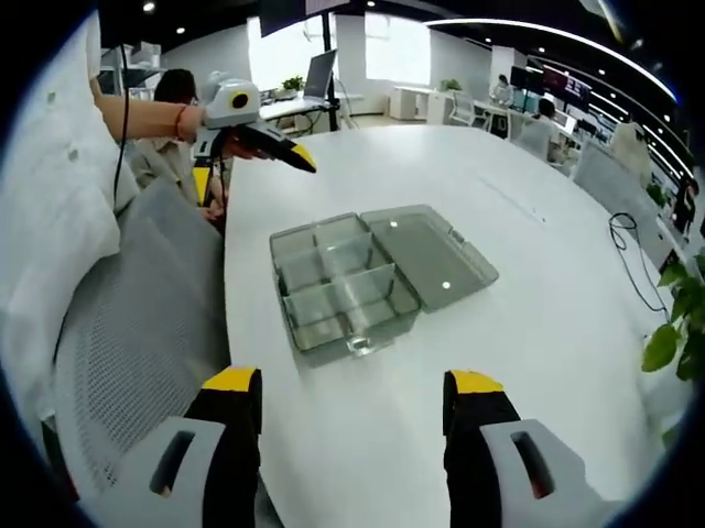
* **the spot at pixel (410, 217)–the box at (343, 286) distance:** 0.165 meters
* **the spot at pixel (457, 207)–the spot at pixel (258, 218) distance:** 0.360 meters
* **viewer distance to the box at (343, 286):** 0.219 meters
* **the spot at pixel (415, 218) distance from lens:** 0.321 meters
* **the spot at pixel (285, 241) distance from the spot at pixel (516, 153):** 0.973 meters
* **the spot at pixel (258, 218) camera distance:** 0.380 meters
